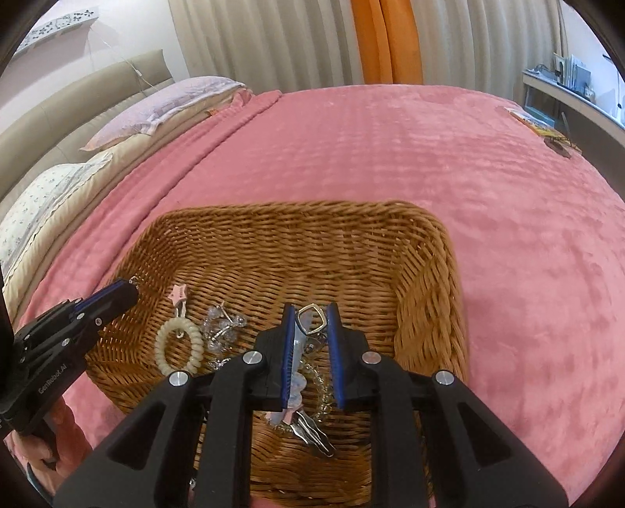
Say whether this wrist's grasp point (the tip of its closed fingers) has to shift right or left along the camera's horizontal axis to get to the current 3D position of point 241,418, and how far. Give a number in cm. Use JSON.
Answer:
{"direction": "left", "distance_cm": 2.0}

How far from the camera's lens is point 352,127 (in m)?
0.461

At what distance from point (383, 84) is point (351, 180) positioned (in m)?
0.919

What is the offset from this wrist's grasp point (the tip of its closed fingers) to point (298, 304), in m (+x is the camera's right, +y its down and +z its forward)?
(-0.011, 0.003, 0.057)

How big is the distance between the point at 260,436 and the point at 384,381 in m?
0.106

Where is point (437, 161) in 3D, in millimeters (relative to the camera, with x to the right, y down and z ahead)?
(190, -140, 310)

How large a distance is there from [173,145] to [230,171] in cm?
39.7

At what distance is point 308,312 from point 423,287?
7.7 cm

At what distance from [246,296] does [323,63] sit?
174.0 cm

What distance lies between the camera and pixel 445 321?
103mm

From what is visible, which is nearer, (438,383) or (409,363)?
(438,383)

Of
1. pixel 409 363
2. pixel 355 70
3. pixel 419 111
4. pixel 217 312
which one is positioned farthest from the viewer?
pixel 355 70

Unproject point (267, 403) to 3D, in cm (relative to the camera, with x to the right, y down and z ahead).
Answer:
(-1.4, 4.7, 6.4)

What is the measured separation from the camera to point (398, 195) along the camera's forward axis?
0.268 metres

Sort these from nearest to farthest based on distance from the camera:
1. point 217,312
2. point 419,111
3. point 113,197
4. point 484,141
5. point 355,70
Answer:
point 217,312
point 484,141
point 113,197
point 419,111
point 355,70

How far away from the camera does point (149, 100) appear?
2.022ft

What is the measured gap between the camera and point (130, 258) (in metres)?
0.197

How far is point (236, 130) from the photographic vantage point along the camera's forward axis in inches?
25.32

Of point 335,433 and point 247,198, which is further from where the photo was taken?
point 247,198

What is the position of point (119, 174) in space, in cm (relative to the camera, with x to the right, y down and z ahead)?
(-52.5, -21.8, 47.3)

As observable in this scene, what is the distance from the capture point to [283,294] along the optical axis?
19.5 centimetres

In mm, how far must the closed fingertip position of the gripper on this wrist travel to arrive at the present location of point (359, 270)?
74

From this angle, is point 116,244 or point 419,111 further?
point 419,111

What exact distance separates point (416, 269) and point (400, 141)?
321 mm

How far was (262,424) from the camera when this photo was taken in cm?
12.4

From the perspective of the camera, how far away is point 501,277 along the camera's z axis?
16.5cm

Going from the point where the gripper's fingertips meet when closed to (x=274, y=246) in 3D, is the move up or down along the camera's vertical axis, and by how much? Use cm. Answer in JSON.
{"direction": "up", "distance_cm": 4.3}
